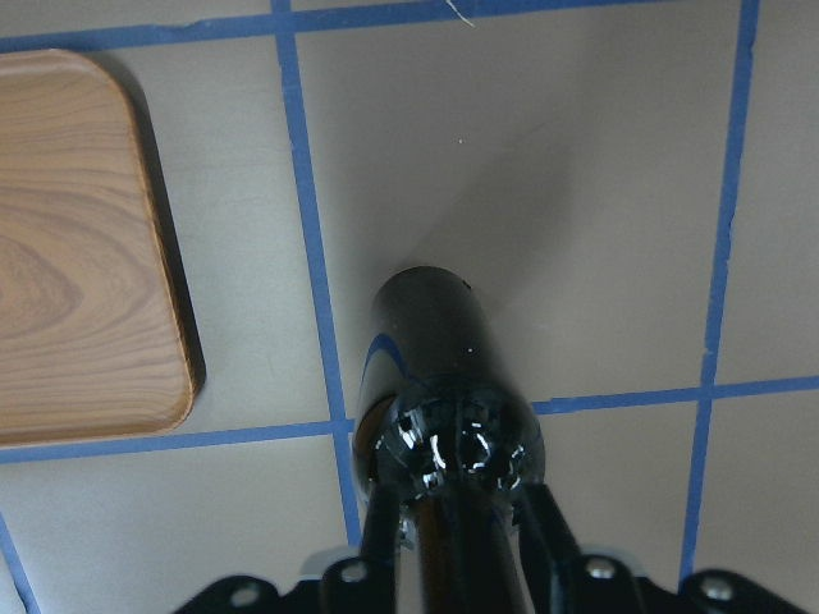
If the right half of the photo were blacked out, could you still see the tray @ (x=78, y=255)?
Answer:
yes
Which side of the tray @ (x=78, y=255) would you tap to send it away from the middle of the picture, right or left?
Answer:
right
